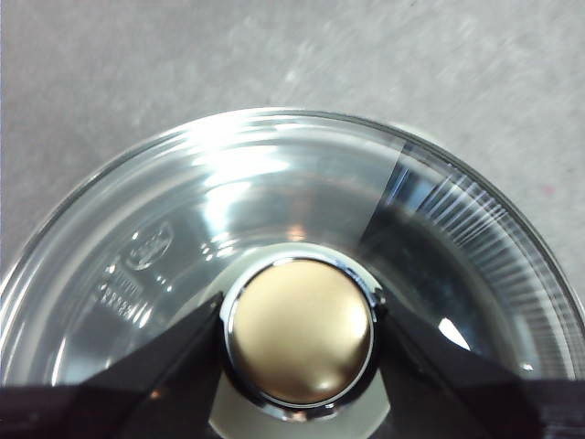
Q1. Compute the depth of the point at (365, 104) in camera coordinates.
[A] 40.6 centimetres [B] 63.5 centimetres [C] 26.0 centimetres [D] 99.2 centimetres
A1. [A] 40.6 centimetres

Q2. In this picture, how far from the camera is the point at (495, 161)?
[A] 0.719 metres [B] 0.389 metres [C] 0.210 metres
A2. [B] 0.389 metres

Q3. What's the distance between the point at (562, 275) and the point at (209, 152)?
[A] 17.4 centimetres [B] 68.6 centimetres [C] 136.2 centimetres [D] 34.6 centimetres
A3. [A] 17.4 centimetres

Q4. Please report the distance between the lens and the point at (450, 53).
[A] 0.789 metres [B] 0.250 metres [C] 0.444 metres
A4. [C] 0.444 metres

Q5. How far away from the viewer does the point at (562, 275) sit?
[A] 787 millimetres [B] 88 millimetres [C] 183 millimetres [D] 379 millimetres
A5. [C] 183 millimetres

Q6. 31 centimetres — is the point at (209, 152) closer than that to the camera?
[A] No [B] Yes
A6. [B] Yes

